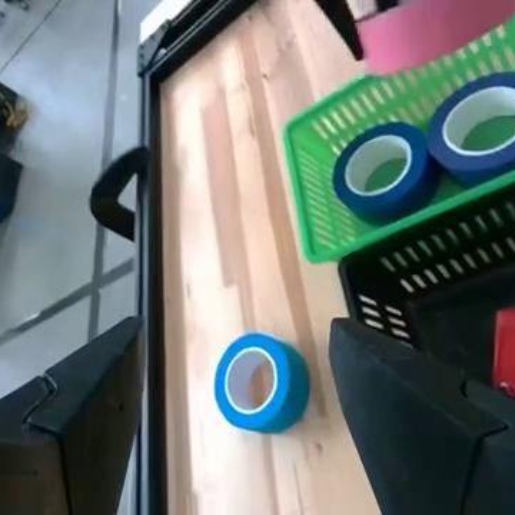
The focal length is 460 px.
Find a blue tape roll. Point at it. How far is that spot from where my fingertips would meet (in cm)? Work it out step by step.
Where the fingertips would meet: at (251, 342), depth ≈ 11.0 cm
Blue tape roll: at (256, 351), depth ≈ 30.5 cm
Forward = object depth − fingertip depth = 30.5 − 11.0 = 19.5 cm
Right of the fingertips ≈ 2.2 cm
Down from the fingertips ≈ 4.0 cm
Distance = √(forward² + right² + down²) = √(19.5² + 2.2² + 4.0²) = 20.0 cm
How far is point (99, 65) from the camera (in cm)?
306.0
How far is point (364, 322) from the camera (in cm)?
23.3
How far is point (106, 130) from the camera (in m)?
2.614
